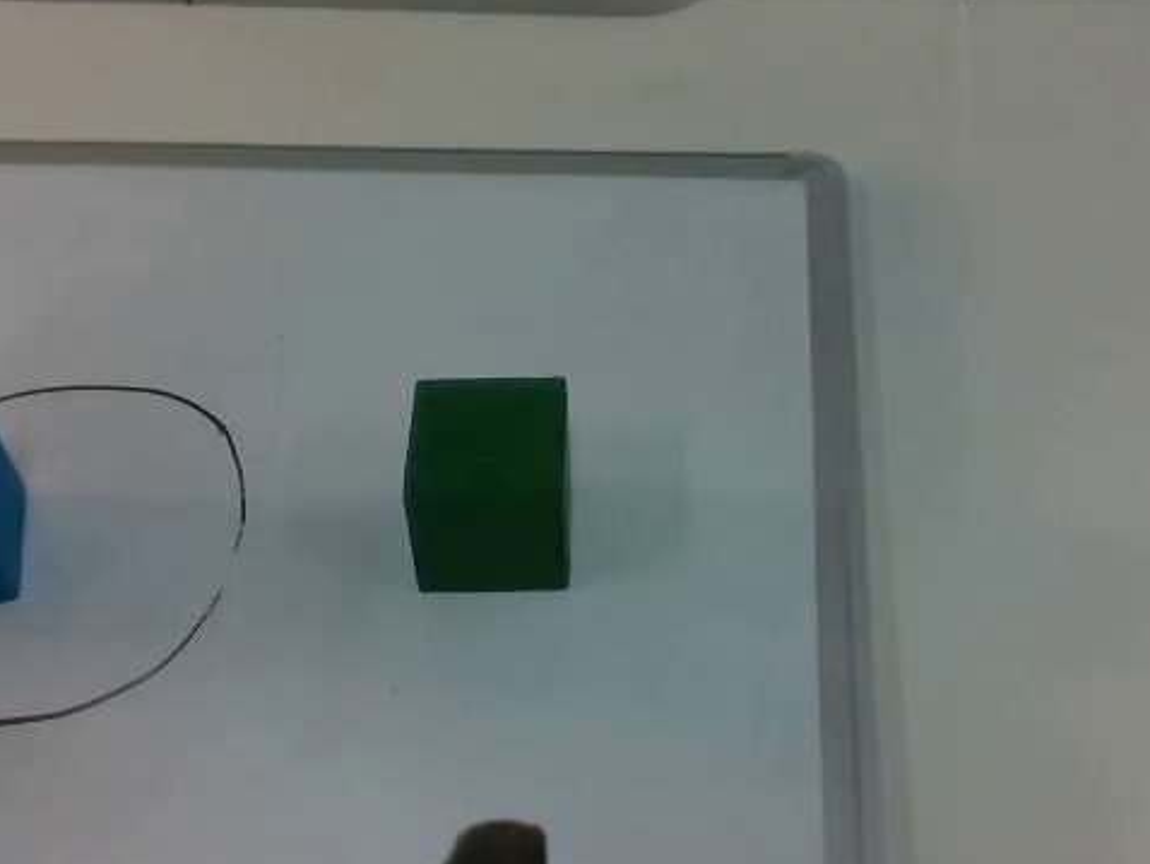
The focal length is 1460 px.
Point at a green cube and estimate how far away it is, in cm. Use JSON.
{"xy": [484, 482], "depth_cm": 43.5}
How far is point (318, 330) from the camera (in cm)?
55.8
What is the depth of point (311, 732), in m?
0.438
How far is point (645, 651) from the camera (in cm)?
45.3
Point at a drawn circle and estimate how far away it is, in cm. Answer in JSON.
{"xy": [133, 465], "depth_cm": 51.5}
